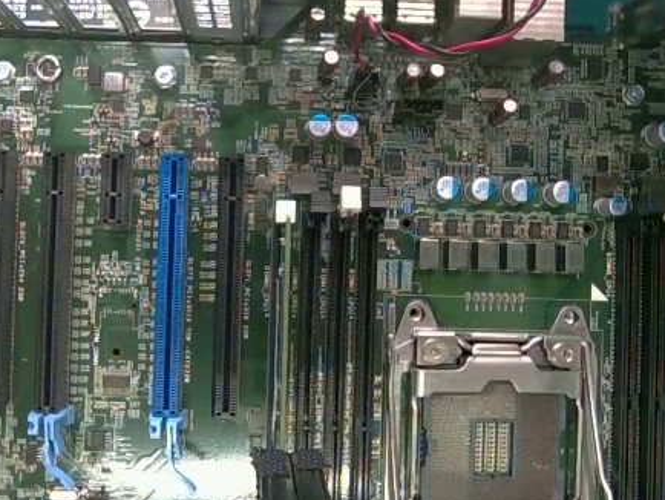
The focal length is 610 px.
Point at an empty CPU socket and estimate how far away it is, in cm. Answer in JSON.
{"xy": [500, 439], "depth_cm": 21.4}
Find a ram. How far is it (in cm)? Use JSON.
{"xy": [282, 330], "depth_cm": 21.5}
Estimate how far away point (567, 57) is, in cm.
22.0
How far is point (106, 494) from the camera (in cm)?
21.4
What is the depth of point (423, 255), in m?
0.21
